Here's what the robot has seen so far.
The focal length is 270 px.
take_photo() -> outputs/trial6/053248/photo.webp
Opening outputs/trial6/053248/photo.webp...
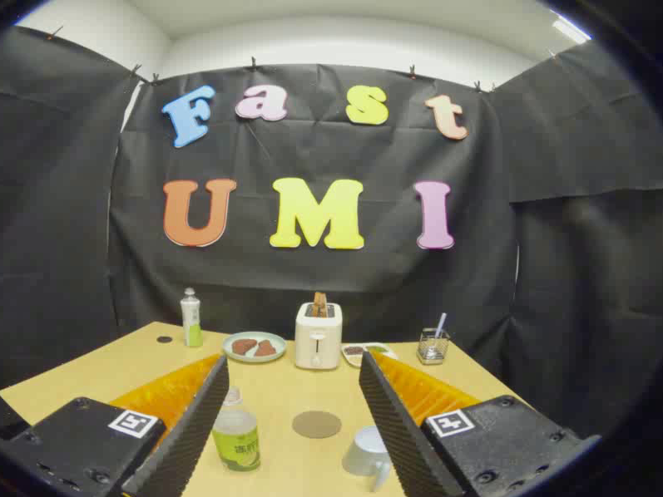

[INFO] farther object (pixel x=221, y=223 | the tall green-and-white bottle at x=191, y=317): Pixel x=221, y=223
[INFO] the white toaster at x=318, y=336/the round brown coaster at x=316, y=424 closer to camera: The round brown coaster
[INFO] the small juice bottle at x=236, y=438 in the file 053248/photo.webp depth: 22.7 cm
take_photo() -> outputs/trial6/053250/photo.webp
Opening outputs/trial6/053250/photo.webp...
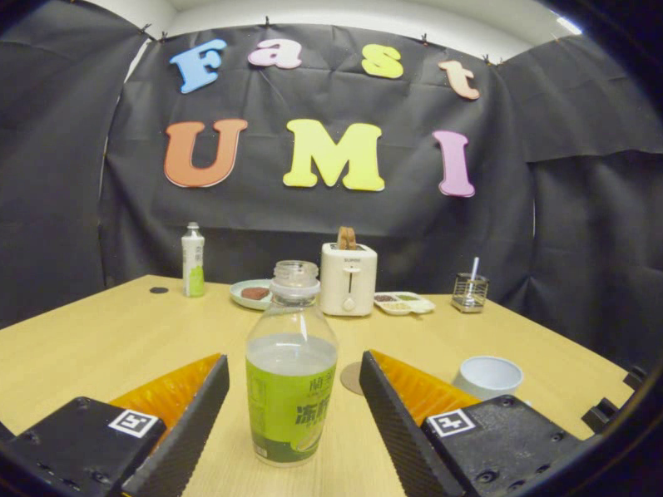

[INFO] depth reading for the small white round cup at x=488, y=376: 21.4 cm
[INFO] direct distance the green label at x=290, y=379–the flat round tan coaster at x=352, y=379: 22.8 cm
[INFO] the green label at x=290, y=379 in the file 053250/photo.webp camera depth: 14.0 cm
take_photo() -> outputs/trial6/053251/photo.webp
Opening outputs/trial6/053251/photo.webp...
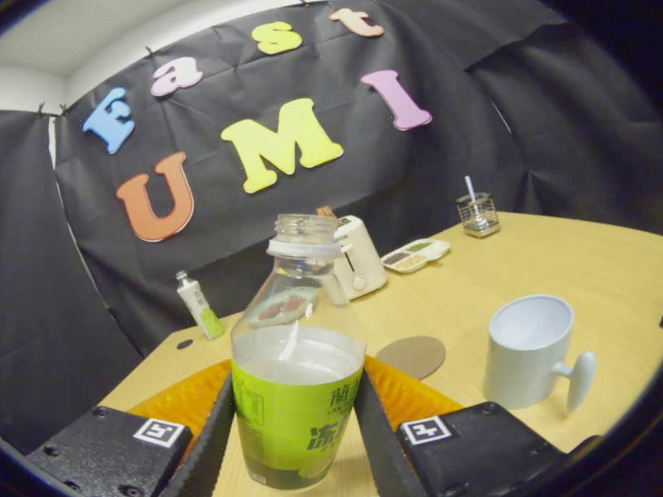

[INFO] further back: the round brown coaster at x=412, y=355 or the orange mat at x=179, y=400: The round brown coaster
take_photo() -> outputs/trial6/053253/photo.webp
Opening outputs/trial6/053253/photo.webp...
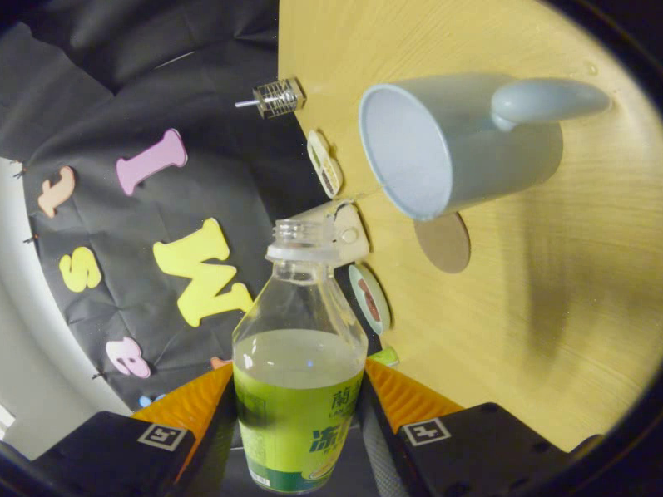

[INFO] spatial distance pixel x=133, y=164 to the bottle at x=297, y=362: 96.4 cm
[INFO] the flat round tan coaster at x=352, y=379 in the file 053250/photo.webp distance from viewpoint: 32.7 cm
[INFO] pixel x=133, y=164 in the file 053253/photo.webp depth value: 68.7 cm
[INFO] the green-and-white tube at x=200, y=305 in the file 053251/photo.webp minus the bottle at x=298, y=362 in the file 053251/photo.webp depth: 50.6 cm
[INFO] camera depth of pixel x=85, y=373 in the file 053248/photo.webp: 35.9 cm
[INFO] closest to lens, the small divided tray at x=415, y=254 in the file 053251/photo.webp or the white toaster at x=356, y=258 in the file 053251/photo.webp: The white toaster
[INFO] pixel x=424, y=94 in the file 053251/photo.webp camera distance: 80.5 cm
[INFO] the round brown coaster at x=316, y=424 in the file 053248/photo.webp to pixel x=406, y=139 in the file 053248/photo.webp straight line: 116.9 cm
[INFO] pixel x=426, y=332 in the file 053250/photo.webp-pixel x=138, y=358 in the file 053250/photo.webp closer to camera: Pixel x=138, y=358 in the file 053250/photo.webp
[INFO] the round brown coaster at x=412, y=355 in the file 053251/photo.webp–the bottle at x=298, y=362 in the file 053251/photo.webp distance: 27.5 cm
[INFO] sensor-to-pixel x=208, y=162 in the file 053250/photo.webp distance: 82.1 cm
